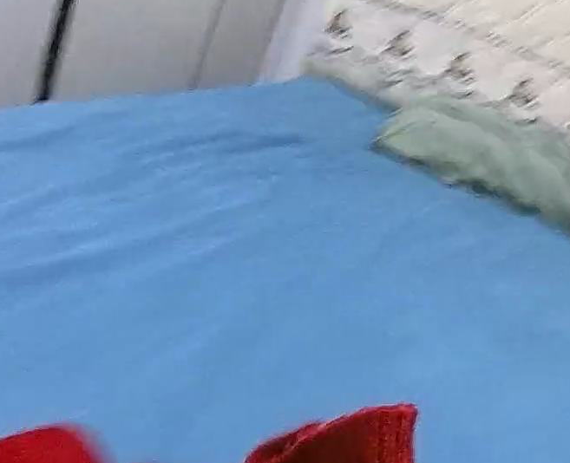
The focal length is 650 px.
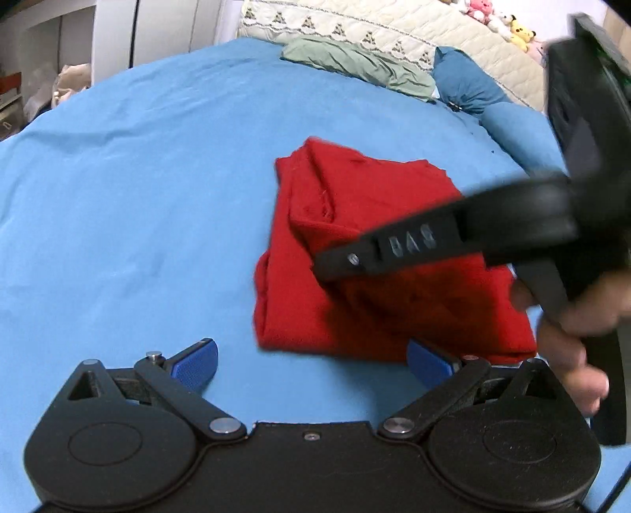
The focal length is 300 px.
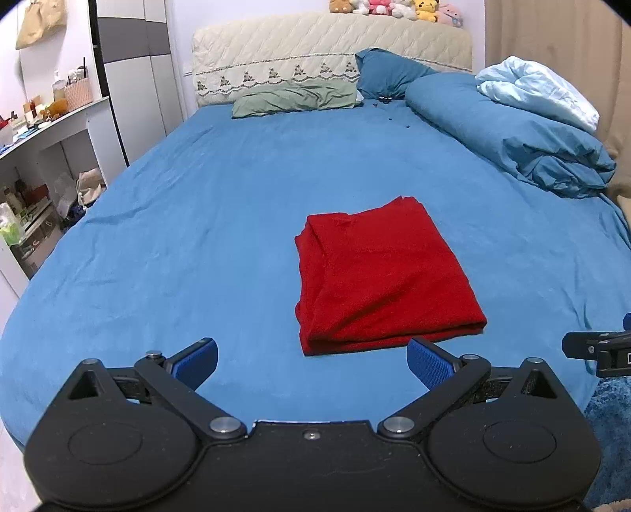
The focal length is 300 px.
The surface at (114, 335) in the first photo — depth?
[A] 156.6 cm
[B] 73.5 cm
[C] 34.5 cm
C
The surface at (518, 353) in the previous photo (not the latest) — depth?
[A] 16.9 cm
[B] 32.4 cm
A
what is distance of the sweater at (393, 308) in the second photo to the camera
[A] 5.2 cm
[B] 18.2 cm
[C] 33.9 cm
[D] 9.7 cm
B
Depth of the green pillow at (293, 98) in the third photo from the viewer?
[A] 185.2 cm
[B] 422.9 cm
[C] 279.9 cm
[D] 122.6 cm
D
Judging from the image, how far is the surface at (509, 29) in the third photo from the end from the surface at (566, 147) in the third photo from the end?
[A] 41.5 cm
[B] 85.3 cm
A
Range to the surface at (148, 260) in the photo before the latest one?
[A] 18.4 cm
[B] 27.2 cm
A
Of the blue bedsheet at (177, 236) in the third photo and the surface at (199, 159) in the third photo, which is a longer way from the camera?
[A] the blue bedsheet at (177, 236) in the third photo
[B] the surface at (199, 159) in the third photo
B
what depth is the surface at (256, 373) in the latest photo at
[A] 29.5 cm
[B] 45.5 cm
A
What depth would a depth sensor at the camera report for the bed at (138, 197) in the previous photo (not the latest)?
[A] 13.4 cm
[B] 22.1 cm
B
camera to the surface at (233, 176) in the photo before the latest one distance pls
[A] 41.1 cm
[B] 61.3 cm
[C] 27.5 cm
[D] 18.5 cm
C
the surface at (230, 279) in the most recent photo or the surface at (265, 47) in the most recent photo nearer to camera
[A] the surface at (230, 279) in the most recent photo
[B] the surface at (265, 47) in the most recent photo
A
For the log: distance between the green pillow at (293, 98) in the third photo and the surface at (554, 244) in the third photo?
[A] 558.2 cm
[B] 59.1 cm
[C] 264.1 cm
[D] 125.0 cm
D
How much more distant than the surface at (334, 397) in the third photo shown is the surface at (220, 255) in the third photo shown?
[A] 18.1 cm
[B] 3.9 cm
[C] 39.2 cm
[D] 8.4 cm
A
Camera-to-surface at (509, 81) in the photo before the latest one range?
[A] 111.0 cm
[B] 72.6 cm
A
